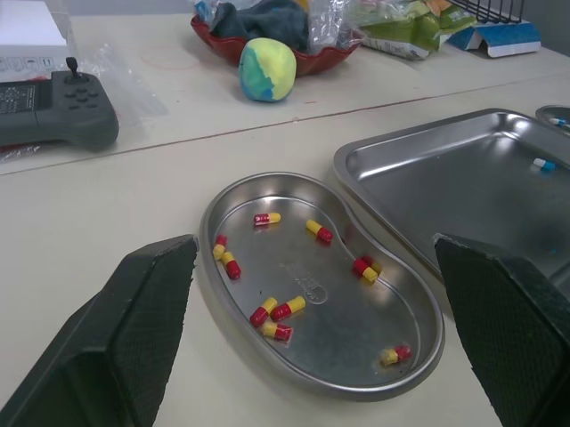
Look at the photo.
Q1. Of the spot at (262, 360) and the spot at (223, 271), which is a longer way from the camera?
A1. In this photo, of the spot at (262, 360) and the spot at (223, 271), the more distant one is the spot at (223, 271).

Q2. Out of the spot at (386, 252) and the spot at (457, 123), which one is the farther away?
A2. As for the spot at (386, 252) and the spot at (457, 123), the farther away is the spot at (457, 123).

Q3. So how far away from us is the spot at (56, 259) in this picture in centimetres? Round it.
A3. The estimated depth of the spot at (56, 259) from the camera is 22 cm.

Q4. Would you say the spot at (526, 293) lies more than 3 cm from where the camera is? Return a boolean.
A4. True

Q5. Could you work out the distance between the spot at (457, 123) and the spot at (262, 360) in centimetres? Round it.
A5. The actual distance between the spot at (457, 123) and the spot at (262, 360) is close to 34 cm.

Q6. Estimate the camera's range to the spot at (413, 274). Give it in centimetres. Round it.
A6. The distance from the camera to the spot at (413, 274) comes out to 22 cm.

